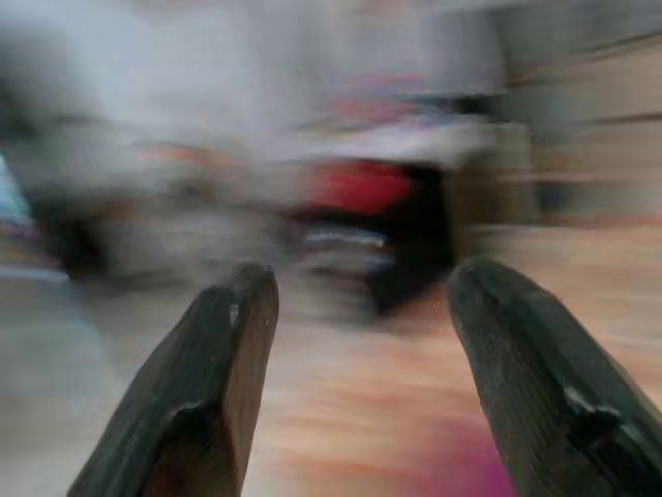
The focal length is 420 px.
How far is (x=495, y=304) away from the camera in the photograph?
7.7 centimetres

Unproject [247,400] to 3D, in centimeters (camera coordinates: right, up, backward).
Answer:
(-1.5, -2.6, -7.3)

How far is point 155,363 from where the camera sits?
6.2 cm

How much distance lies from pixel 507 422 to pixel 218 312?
2.08 inches

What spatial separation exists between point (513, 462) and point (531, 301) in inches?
1.11

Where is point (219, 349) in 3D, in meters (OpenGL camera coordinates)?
(-0.017, -0.015, -0.062)

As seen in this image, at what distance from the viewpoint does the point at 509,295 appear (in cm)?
7.6

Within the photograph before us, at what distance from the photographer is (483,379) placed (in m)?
0.082

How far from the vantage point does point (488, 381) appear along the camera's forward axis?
80 millimetres

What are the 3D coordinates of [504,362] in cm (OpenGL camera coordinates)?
(2.9, -2.0, -7.3)

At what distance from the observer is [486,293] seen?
3.21 inches

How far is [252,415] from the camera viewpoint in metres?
0.079

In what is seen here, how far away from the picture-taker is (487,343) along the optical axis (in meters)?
0.079

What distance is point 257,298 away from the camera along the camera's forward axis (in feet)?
0.265
